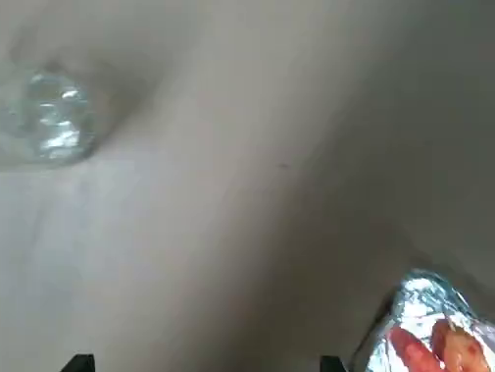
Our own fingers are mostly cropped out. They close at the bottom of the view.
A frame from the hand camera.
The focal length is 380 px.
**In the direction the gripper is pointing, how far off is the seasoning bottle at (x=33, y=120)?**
8 inches

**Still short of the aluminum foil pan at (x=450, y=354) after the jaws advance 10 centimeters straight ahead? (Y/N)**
Y

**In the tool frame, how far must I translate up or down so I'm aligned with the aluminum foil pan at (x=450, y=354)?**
Down: 4 inches

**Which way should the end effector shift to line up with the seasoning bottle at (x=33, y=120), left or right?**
Left

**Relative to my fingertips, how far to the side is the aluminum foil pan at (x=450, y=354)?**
Right: 9 inches

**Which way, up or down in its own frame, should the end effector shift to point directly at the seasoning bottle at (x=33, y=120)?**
Up

